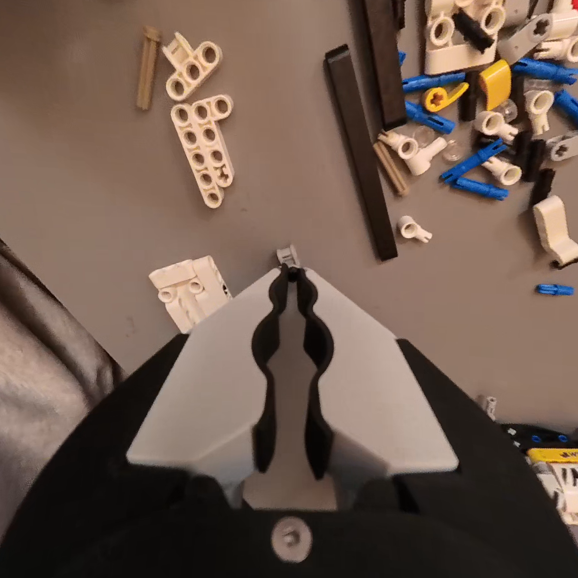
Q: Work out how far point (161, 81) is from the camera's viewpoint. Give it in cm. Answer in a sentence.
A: The camera sees point (161, 81) at a depth of 13.3 cm.
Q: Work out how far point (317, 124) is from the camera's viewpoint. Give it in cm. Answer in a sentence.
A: The camera sees point (317, 124) at a depth of 14.0 cm.
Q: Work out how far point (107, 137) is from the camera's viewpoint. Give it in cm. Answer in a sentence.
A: The camera sees point (107, 137) at a depth of 14.3 cm.
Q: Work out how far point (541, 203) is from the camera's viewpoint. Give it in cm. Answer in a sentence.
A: The camera sees point (541, 203) at a depth of 14.5 cm.
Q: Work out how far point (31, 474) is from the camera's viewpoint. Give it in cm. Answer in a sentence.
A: The camera sees point (31, 474) at a depth of 22.7 cm.
